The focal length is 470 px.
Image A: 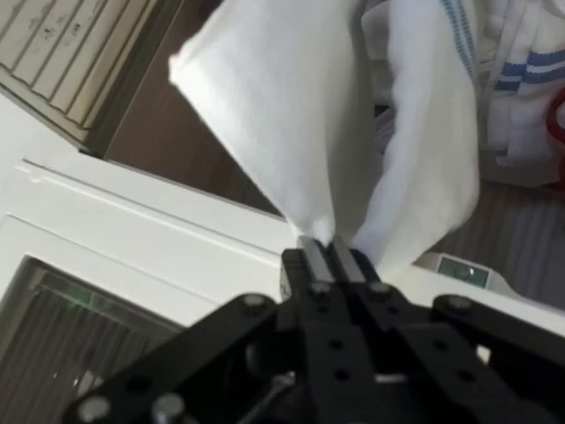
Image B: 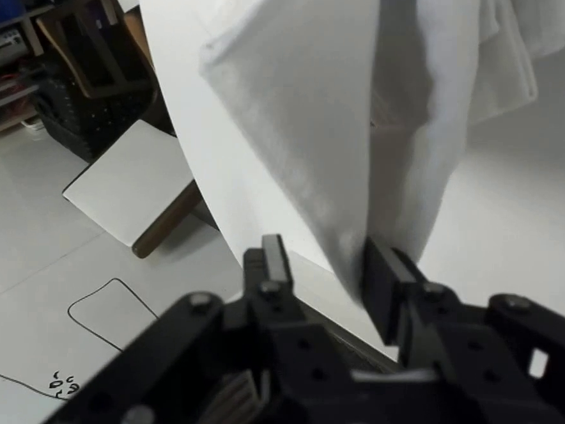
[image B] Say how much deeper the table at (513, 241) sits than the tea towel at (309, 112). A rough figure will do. Roughly 14cm farther from the camera.
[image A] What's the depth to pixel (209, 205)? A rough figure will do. 22cm or so.
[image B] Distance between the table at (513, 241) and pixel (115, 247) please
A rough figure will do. That's roughly 94cm.
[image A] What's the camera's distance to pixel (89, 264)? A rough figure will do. It's 22cm away.
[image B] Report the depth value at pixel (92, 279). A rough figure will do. 99cm, roughly.
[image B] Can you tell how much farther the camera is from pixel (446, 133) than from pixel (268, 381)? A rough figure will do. Pixel (446, 133) is farther by 5cm.
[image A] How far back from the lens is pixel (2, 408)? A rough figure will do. Approximately 22cm.
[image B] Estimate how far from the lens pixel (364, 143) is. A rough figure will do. I'd estimate 16cm.
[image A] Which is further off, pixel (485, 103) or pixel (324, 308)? Pixel (485, 103) lies farther out.
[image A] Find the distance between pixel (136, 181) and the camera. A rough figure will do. Approximately 23cm.
